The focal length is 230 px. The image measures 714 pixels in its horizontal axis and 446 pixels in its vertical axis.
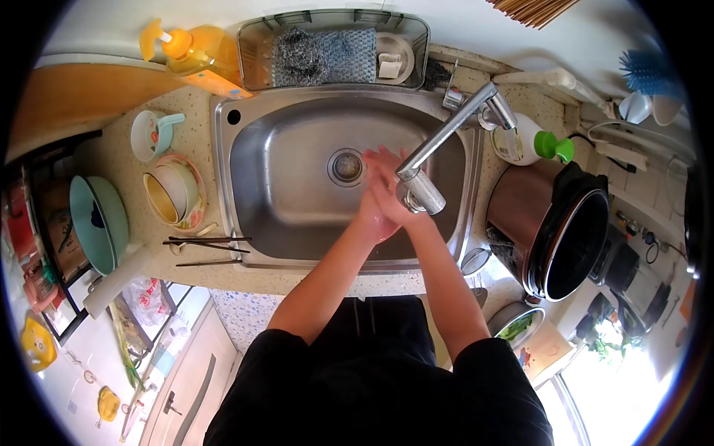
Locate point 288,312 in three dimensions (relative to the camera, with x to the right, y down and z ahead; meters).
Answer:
(-0.100, 0.153, 0.340)

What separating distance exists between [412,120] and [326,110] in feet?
0.724

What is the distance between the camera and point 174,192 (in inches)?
12.72

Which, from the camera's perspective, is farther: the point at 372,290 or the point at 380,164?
the point at 372,290

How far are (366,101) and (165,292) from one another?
117.6cm

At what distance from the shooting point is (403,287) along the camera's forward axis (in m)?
0.538

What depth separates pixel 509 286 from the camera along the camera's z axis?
563 millimetres

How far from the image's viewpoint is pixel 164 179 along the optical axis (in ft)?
1.004

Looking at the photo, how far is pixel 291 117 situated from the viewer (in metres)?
0.538

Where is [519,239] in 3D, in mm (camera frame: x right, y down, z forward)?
(345, 43, 377)

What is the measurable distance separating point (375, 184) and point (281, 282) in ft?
1.103

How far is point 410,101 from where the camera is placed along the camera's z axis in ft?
1.265

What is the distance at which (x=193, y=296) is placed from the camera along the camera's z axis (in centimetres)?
133.9

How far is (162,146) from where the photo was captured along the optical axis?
375 millimetres

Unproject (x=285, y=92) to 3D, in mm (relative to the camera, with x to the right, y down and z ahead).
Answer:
(-123, -237, 376)

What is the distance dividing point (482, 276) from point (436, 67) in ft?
1.717

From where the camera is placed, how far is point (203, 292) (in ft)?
4.819

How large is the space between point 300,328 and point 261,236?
25.3cm

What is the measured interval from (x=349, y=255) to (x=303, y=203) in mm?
320
